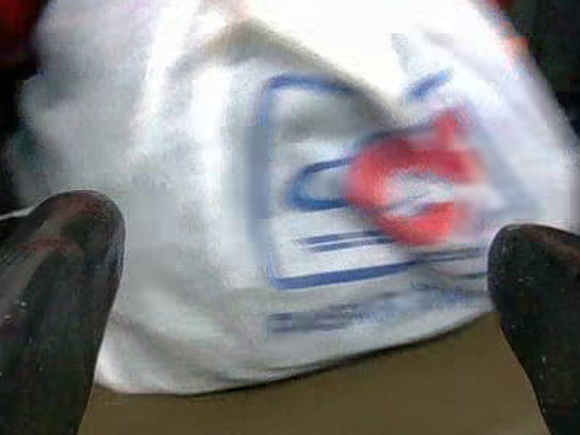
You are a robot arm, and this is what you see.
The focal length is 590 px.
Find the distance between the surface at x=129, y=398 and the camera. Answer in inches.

Measured from the camera, the surface at x=129, y=398 is 11.3 in away.

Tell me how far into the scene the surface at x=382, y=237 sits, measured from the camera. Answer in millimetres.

From the viewpoint of this photo, the surface at x=382, y=237 is 279 mm away.

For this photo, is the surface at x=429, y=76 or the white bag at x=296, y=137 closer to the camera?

Comparing the surface at x=429, y=76 with the white bag at x=296, y=137, the nearer to the camera is the white bag at x=296, y=137.

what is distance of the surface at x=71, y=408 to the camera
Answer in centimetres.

The range from the camera to the surface at x=71, y=408 is 8.0 cm.

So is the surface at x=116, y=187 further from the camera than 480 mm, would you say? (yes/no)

no

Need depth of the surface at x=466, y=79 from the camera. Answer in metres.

In this image, the depth of the surface at x=466, y=79 is roughly 0.332 m.

